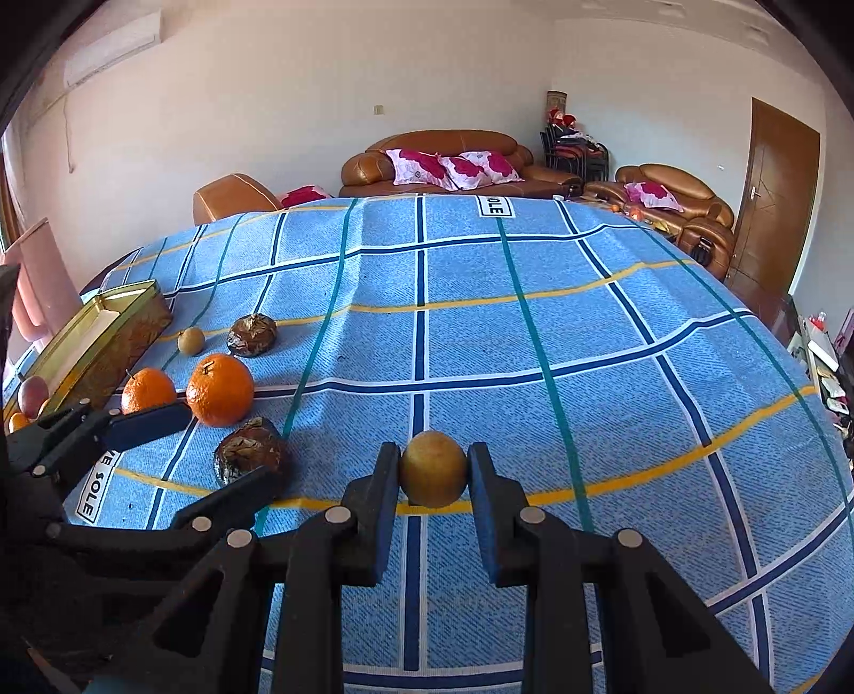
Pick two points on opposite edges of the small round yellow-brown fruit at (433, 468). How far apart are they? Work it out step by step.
Real size ≈ 2.8 cm
Endpoints: (431, 508), (436, 430)
Size in pixels = √((436 - 431)² + (508 - 430)²) = 78 px
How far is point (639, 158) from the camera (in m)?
2.56
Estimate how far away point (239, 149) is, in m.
1.69
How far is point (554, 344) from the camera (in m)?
0.21
